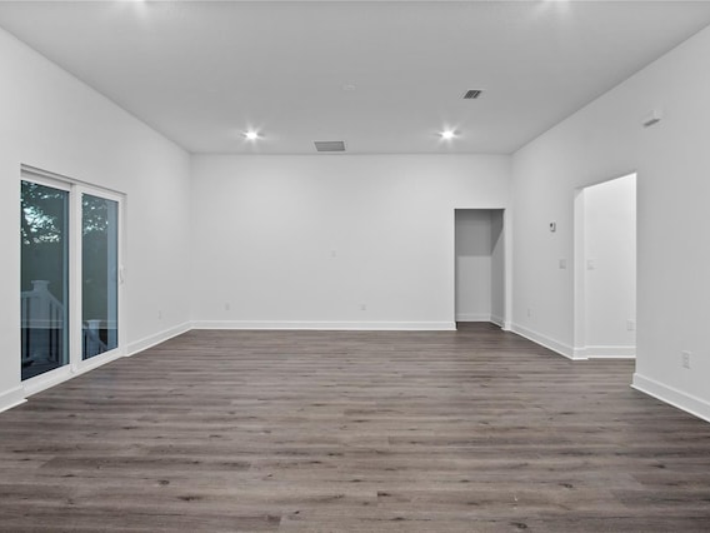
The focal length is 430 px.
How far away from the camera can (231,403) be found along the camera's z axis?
3.51 meters

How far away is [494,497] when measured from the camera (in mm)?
2094

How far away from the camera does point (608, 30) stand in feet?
10.8

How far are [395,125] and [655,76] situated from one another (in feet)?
9.45

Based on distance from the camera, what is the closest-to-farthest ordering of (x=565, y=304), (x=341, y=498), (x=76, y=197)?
(x=341, y=498) → (x=76, y=197) → (x=565, y=304)

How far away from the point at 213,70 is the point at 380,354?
364 centimetres

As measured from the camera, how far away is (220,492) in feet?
7.06

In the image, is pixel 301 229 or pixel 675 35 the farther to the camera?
pixel 301 229

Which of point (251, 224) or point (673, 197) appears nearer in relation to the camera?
point (673, 197)

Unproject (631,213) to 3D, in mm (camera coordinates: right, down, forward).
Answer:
(3363, -645, 5187)

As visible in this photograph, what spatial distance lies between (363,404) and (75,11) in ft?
11.9

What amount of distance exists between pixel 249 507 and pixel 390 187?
597 cm

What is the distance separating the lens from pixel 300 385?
4.01 meters

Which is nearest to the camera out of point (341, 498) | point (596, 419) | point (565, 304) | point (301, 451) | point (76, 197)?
point (341, 498)

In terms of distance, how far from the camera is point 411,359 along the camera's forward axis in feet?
16.7

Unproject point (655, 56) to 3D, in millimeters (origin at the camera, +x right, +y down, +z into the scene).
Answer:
(2605, -1813, 3699)

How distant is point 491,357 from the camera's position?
17.2ft

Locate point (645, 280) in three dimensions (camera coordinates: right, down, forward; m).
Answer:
(2.66, 0.13, 3.90)

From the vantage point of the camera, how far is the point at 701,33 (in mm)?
3244

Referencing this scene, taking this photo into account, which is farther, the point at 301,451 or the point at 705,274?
the point at 705,274

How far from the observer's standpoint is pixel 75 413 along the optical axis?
3283mm

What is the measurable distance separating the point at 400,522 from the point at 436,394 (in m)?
1.90

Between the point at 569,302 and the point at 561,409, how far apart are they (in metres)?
2.26
